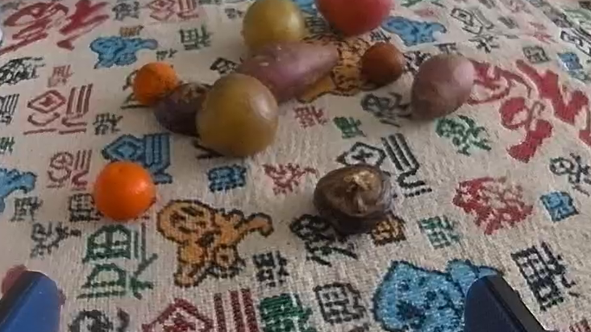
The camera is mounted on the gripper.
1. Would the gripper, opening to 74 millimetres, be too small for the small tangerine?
No
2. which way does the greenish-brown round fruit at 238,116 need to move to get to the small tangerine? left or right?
left
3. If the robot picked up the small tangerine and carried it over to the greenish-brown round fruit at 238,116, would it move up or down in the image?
up
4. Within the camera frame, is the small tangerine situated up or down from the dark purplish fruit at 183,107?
down
